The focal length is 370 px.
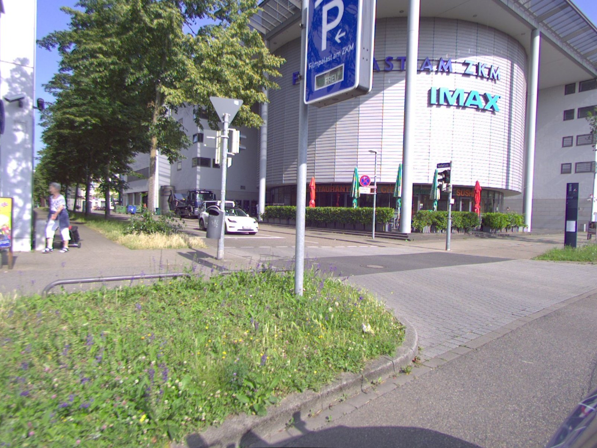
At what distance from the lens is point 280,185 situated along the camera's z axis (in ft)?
123

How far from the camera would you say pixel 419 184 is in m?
30.7

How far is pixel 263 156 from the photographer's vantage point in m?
33.6

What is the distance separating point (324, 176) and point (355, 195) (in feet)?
14.8

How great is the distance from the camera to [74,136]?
2311 cm

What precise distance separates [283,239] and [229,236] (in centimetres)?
249

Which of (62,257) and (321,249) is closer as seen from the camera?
(62,257)

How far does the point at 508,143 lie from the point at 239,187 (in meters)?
31.6

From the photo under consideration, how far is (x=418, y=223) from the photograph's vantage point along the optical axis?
2109cm

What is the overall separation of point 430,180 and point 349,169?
6.33 meters

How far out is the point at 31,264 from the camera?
290 inches

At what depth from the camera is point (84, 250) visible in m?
9.53

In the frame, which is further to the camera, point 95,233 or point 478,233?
point 478,233

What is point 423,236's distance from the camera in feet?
67.0

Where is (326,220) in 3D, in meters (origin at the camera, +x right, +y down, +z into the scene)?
(1.91, -0.27, 25.60)

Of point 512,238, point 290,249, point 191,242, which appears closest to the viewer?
point 191,242

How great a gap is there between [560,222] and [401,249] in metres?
37.7

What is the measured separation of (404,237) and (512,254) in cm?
593

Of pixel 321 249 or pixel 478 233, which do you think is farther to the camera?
pixel 478 233

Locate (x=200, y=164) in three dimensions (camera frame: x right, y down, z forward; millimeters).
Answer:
(-12392, -7191, 46509)

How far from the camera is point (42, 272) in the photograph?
673cm

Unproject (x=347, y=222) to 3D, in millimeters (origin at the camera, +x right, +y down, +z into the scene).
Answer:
(3152, -100, 24093)

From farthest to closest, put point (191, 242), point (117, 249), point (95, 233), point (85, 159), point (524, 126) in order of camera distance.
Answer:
point (524, 126) → point (85, 159) → point (95, 233) → point (191, 242) → point (117, 249)
